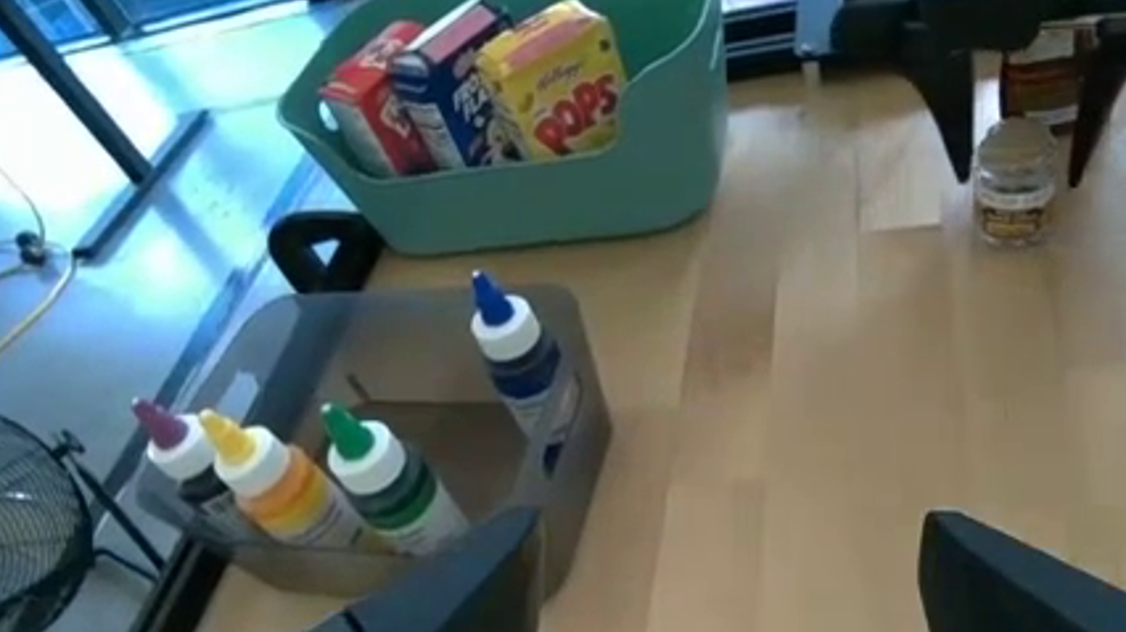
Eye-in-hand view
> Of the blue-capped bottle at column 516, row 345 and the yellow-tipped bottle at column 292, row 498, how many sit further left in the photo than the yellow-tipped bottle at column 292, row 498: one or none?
None.
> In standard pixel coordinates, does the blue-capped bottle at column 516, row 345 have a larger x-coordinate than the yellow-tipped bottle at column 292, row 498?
Yes.
